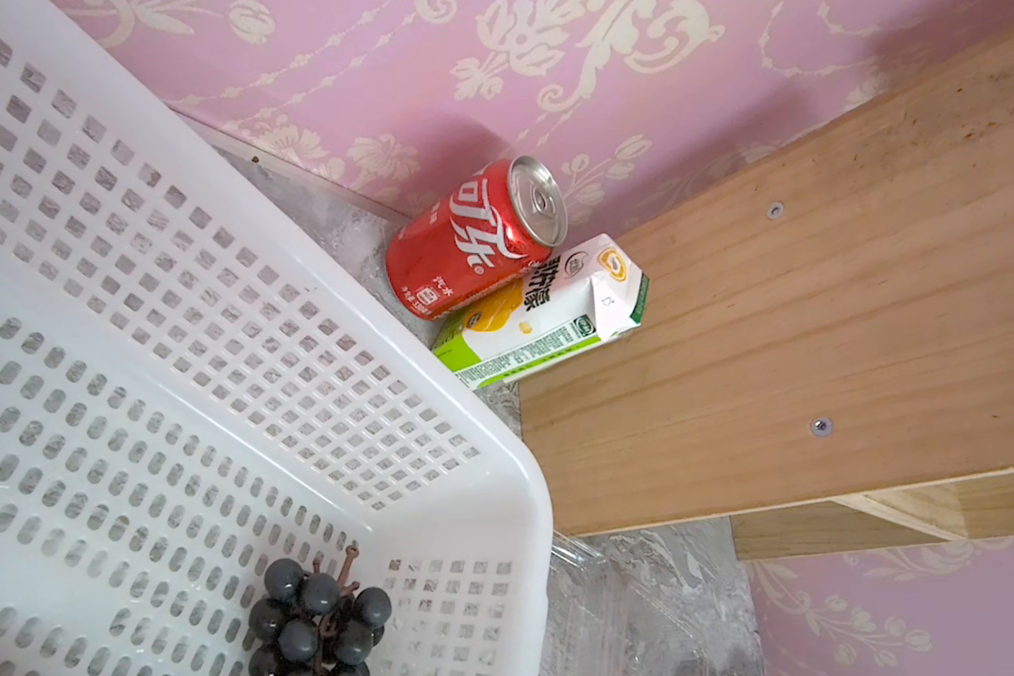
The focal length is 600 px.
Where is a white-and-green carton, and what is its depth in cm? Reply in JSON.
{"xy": [571, 305], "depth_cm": 35.8}
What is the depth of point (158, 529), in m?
0.273
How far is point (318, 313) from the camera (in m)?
0.254
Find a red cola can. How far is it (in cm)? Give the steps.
Pixel: (493, 226)
Edges: (395, 291), (557, 185)
Apparent size = sqrt((557 - 395)**2 + (291 - 185)**2) = 194 px
True size ~ 12.1 cm
Depth = focal length * true size / apparent size = 600 * 12.1 / 194 = 37.4 cm
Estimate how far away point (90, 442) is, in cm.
26.3
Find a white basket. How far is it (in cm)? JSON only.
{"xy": [143, 405], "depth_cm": 28.3}
